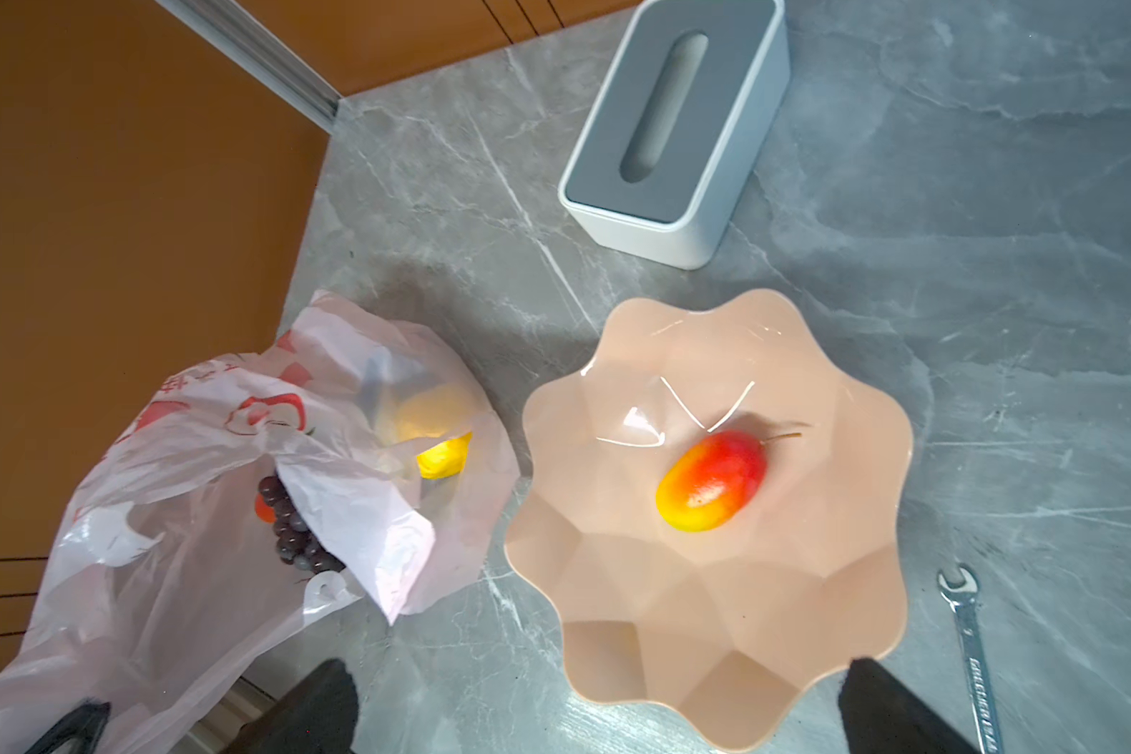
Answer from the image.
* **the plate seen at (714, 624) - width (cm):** 24.0
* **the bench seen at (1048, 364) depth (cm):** 27.9
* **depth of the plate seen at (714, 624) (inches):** 12.2
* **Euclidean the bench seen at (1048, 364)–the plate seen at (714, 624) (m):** 0.244
